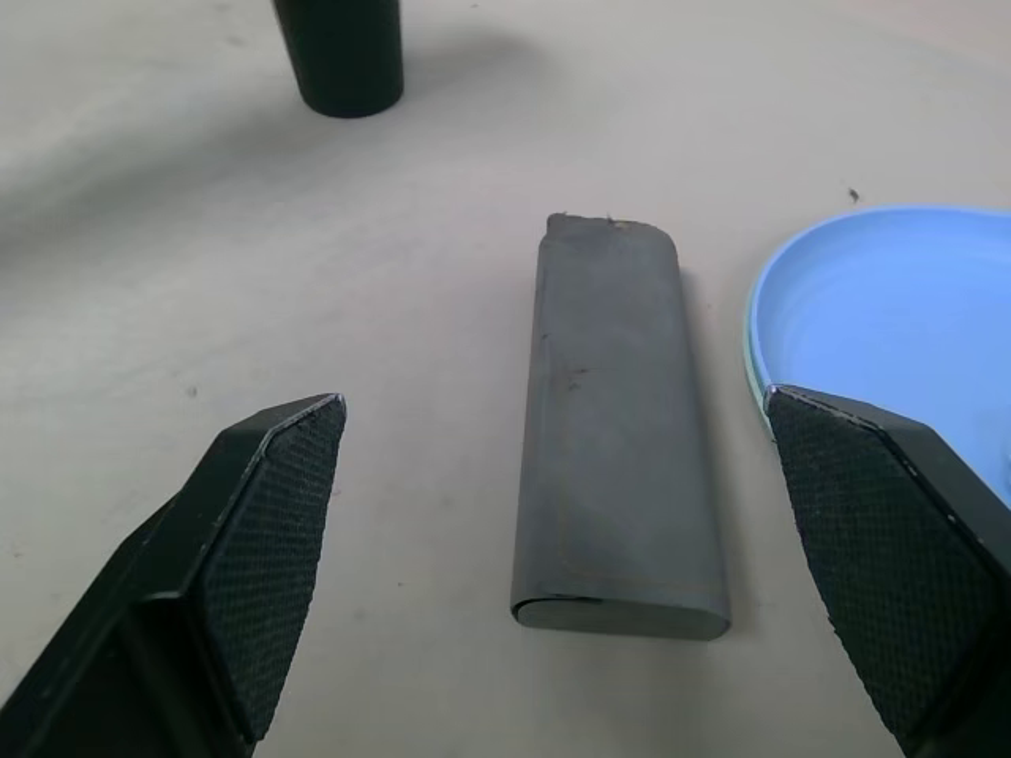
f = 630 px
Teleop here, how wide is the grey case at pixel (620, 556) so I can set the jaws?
5.8 cm
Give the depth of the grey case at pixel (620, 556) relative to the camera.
18.0 cm
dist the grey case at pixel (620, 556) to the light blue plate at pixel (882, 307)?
16.3 cm
